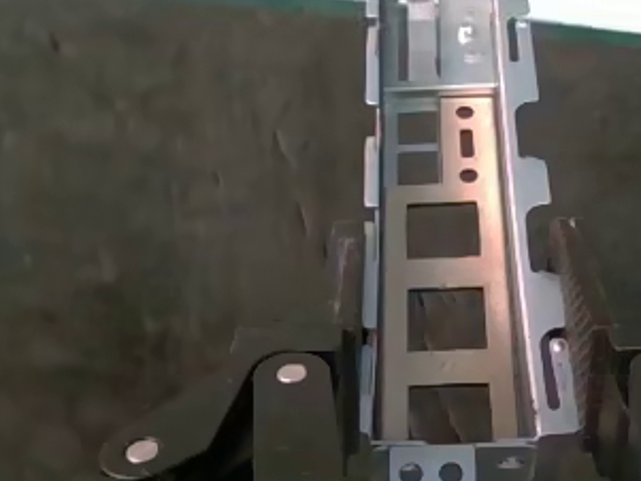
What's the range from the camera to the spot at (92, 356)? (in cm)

It's about 20.6 cm away.

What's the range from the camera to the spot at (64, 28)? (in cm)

It's about 25.3 cm away.

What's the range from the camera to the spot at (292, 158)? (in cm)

It's about 25.3 cm away.

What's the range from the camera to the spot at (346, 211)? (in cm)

It's about 24.9 cm away.

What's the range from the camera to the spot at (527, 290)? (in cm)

It's about 16.0 cm away.

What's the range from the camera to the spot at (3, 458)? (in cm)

It's about 18.9 cm away.

